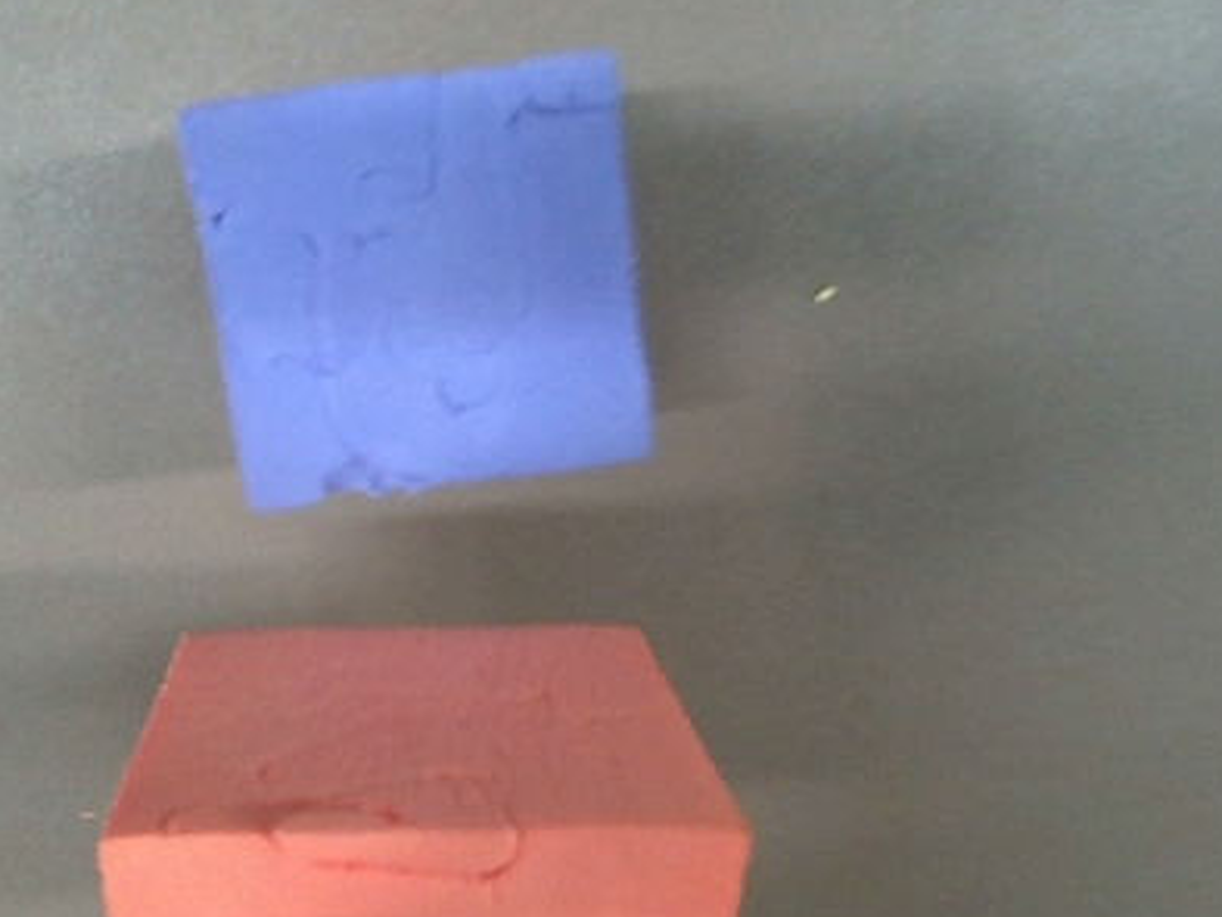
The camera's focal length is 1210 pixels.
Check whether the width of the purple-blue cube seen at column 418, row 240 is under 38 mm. No.
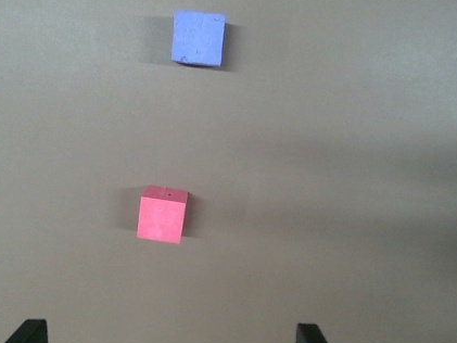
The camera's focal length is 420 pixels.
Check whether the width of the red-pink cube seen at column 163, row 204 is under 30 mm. No.
